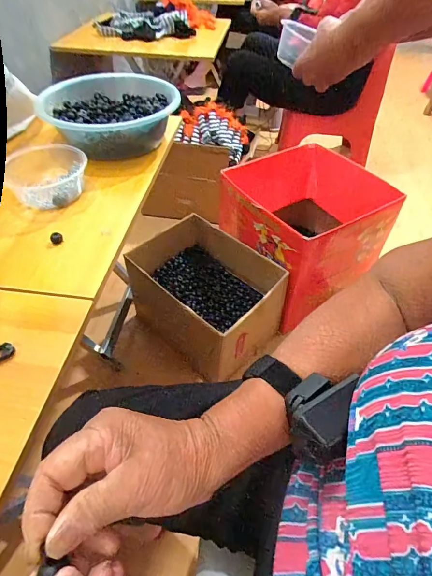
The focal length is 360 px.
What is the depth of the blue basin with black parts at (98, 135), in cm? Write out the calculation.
Endpoints: (35, 103), (180, 103)
Real size ~ 30.2 cm
Size in pixels = 180 - 35 = 145 px
Distance from the camera = focal length * real size / size in pixels = 360 * 30.2 / 145 = 75.0 cm
